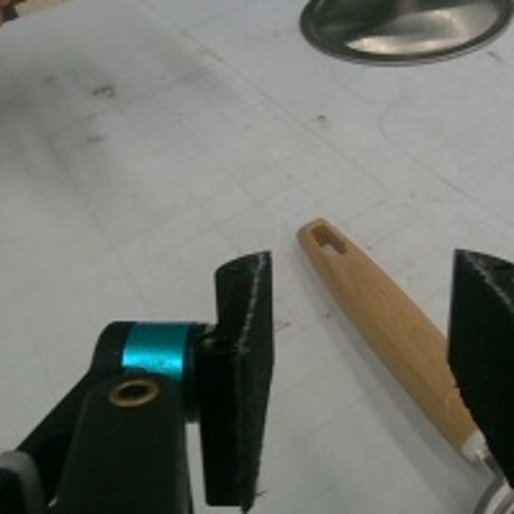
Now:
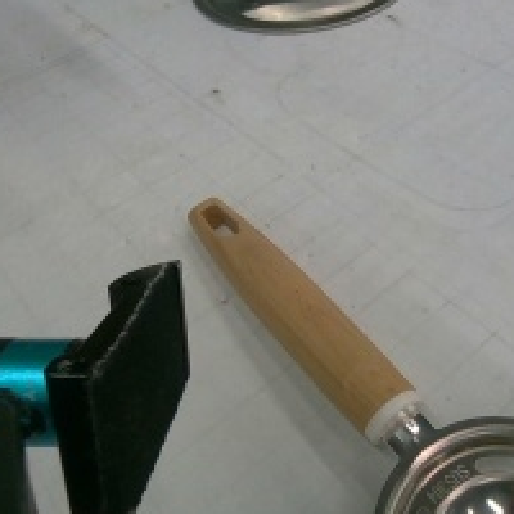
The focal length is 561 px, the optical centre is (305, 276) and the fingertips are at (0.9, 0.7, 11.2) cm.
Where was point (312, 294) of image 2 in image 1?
[415, 315]
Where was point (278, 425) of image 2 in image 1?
[376, 434]
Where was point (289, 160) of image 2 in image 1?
[390, 187]
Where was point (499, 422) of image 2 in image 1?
out of view
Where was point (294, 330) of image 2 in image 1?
[397, 347]
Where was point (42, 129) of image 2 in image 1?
[162, 144]
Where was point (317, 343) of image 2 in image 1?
[419, 361]
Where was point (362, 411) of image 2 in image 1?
[461, 428]
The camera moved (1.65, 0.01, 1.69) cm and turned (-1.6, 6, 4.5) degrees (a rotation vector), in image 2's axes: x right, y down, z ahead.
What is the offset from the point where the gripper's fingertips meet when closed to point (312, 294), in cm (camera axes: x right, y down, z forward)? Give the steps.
Same point in image 1: (415, 315)
Lens distortion: small
Without the rotation = (415, 315) rotated by (1.6, -6, -4.5) degrees = (357, 293)
Parallax in x = 357 - 312 = 45 px
Pixels from centre = 357 - 305 = 52 px
Depth = (focal length * move right - pixels from centre * move ahead) / parallax = (561 * 1.65 - 52 * 1.69) / 45 = (925.65 - 87.88) / 45 = 837.77 / 45 = 18.6 cm
Right of the camera = (x - centre x) * depth / focal length = (312 - 305) * 18.6 / 561 = 0.2 cm
Down from the camera = (y - centre y) * depth / focal length = (294 - 276) * 18.6 / 561 = 0.6 cm
Offset = (right, down, depth) - fingertips = (0.2, 0.6, 18.6) - (0.9, 0.7, 11.2) = (-0.7, -0.1, 7.4) cm
Would the fingertips close on that exact spot? no
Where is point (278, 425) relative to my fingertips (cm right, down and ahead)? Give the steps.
Same point in image 1: (376, 434)
Lens distortion: small
Without the rotation = (376, 434) rotated by (1.6, -6, -4.5) degrees = (328, 412)
Parallax in x = 328 - 278 = 50 px
Pixels from centre = 328 - 305 = 23 px
Depth = (focal length * move right - pixels from centre * move ahead) / parallax = (561 * 1.65 - 23 * 1.69) / 50 = (925.65 - 38.87) / 50 = 886.78 / 50 = 17.7 cm
Right of the camera = (x - centre x) * depth / focal length = (278 - 305) * 17.7 / 561 = -0.9 cm
Down from the camera = (y - centre y) * depth / focal length = (425 - 276) * 17.7 / 561 = 4.7 cm
Offset = (right, down, depth) - fingertips = (-0.9, 4.7, 17.7) - (0.9, 0.7, 11.2) = (-1.8, 4.0, 6.5) cm
Would the fingertips close on that exact spot? no
